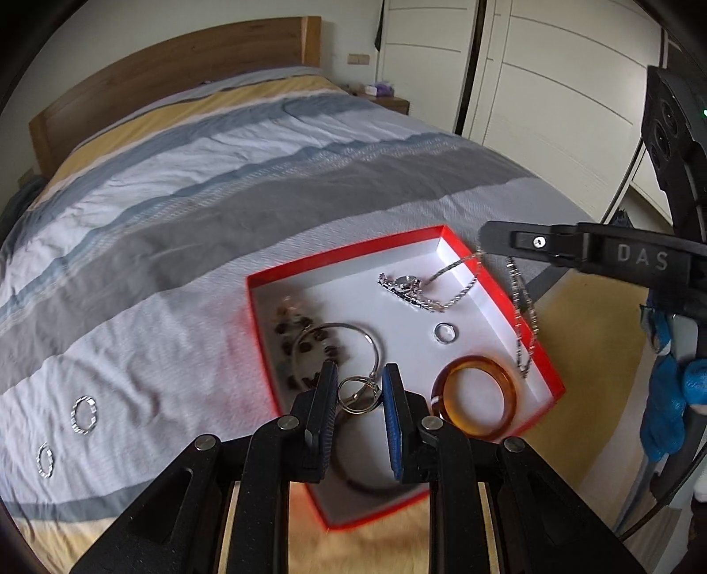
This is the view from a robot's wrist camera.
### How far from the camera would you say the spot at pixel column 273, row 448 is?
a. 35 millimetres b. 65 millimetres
b. 65 millimetres

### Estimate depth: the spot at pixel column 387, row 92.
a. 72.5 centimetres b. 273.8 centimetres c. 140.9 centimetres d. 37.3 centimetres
c. 140.9 centimetres

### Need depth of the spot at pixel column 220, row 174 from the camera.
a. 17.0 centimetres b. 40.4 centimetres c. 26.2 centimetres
b. 40.4 centimetres

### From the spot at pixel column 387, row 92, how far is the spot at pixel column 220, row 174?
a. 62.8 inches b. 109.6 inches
a. 62.8 inches

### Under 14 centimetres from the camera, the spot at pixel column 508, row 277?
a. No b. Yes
a. No

